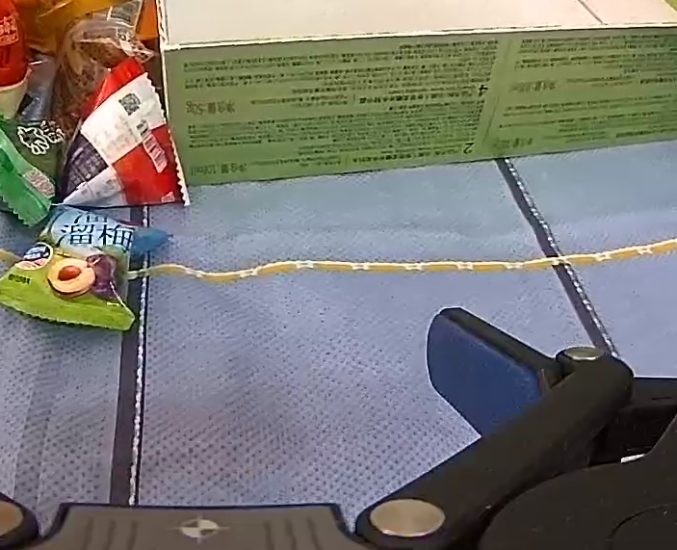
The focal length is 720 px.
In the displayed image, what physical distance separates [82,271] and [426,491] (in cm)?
17.6

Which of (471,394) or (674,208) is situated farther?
(674,208)

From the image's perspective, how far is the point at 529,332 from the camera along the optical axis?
249 millimetres

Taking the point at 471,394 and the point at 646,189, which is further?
the point at 646,189

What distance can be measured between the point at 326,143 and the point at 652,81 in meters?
0.157

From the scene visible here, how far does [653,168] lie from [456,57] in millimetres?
122

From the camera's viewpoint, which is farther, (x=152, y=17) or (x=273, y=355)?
(x=152, y=17)

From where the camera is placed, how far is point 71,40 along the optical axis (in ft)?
0.898

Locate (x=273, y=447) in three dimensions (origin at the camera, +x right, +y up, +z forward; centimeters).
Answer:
(-1.8, -5.1, 20.7)

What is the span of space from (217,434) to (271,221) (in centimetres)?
10.0

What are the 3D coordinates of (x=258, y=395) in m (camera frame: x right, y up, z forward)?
(-0.024, -0.037, 0.220)

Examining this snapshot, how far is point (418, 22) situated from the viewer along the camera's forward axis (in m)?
0.396

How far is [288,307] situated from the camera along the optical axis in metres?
0.246

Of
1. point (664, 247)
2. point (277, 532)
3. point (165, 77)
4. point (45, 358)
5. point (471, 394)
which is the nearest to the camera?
point (277, 532)

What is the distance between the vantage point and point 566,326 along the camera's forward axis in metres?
0.253

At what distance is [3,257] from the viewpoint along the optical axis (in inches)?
9.50

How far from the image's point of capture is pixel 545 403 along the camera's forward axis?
0.284 feet

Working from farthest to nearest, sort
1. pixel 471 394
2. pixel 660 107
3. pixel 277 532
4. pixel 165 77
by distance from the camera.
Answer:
1. pixel 660 107
2. pixel 165 77
3. pixel 471 394
4. pixel 277 532

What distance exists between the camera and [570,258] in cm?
27.7

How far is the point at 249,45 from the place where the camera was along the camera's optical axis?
244 millimetres

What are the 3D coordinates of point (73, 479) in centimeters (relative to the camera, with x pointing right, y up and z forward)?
(-7.2, -6.0, 18.9)

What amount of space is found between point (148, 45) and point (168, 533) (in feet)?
0.820

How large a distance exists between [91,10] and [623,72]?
0.251m
